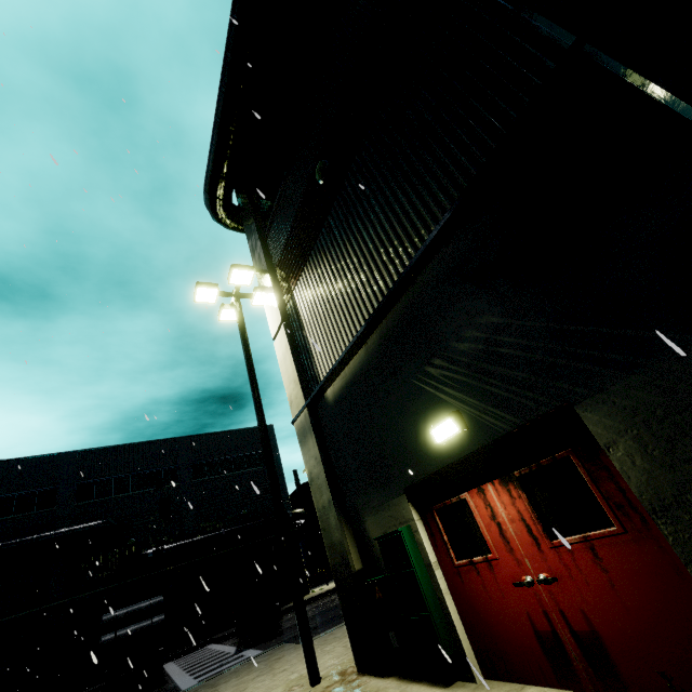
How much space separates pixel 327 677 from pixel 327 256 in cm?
836

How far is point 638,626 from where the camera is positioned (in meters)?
3.03

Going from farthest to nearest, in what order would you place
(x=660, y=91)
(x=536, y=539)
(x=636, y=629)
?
(x=536, y=539) > (x=636, y=629) > (x=660, y=91)

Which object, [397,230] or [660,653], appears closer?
[660,653]

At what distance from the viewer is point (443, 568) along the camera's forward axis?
492 cm

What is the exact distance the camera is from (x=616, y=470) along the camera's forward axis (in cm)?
315

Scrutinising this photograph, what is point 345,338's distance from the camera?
691 cm

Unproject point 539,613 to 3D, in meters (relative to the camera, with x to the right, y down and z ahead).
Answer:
(2.10, 2.91, 3.77)

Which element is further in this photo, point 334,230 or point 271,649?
point 271,649

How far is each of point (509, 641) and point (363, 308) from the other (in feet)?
16.4

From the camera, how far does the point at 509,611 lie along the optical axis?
406 cm

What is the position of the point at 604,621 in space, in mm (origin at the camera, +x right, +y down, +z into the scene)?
(2425, 2577, 3240)

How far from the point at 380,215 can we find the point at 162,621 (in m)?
19.1

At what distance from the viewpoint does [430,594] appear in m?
4.87

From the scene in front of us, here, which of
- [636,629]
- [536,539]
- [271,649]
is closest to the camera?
[636,629]

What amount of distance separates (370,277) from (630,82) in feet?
13.0

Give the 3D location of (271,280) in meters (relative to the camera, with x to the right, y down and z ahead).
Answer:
(-2.13, -1.88, 9.95)

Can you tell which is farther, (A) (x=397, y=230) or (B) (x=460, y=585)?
(A) (x=397, y=230)

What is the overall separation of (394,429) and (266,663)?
29.8 ft

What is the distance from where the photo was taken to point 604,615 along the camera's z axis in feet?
10.6

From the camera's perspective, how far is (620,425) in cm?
303

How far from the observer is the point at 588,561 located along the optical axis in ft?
11.0

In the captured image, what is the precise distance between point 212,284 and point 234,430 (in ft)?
85.5
